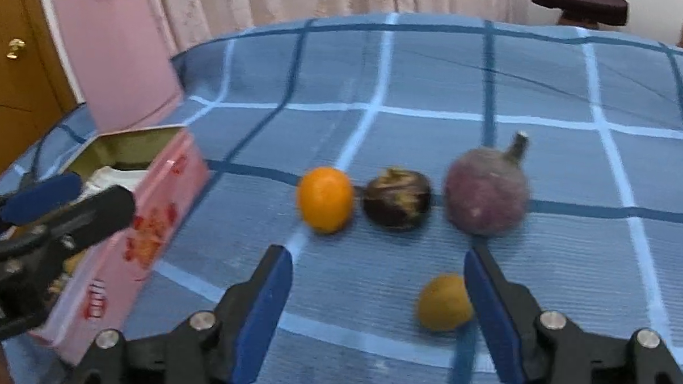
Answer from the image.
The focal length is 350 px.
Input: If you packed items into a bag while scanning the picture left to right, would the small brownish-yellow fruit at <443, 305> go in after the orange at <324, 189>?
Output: yes
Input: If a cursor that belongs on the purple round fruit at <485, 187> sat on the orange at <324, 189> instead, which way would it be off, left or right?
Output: left
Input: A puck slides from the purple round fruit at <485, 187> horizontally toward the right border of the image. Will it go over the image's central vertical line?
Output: no
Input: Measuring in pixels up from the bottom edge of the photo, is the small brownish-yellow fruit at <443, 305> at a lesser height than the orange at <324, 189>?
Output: yes
